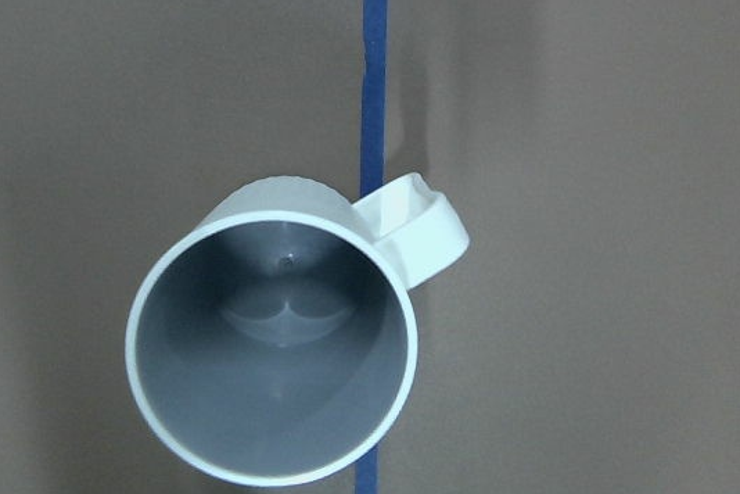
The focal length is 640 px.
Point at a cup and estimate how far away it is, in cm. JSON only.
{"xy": [273, 326], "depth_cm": 28.0}
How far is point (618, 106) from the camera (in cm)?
27.2
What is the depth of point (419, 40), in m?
0.268
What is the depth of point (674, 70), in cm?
27.0
